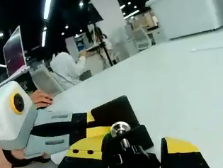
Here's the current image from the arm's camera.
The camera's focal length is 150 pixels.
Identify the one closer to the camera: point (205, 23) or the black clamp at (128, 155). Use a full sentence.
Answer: Comparing point (205, 23) with the black clamp at (128, 155), the nearer to the camera is the black clamp at (128, 155).
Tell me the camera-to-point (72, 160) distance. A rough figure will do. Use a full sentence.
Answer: The z-distance from the camera to point (72, 160) is 7 cm.
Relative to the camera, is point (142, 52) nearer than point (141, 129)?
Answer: nope
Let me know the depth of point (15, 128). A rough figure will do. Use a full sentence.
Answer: Point (15, 128) appears at a camera distance of 14 cm.
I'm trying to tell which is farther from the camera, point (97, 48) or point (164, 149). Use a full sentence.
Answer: Between point (97, 48) and point (164, 149), the one lying at greater depth is point (97, 48).
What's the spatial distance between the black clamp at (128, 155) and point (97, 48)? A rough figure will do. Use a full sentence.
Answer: The direct distance between the black clamp at (128, 155) and point (97, 48) works out to 206 cm.
